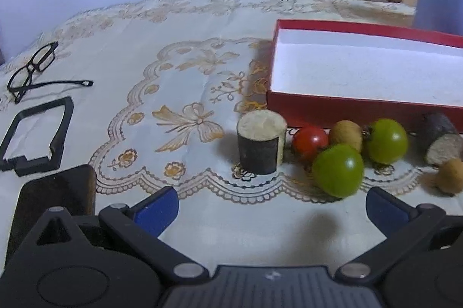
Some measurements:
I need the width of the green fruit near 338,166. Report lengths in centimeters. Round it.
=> approx. 3 centimeters
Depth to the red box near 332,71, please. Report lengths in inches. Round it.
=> approx. 13 inches
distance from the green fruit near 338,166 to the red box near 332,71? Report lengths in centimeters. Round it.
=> approx. 17 centimeters
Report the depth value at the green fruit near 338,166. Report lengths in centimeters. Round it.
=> approx. 17 centimeters
